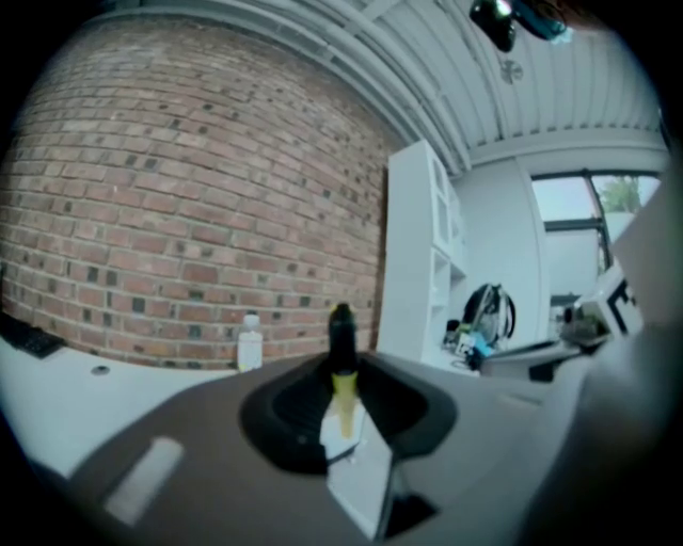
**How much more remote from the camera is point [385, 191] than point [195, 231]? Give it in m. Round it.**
0.58

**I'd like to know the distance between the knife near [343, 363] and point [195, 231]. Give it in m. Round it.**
0.53

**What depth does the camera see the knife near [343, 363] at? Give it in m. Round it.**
0.08

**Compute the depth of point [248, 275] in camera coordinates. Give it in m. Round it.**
0.46

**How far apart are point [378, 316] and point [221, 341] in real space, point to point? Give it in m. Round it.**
0.74

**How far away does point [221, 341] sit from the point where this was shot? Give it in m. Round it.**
0.40

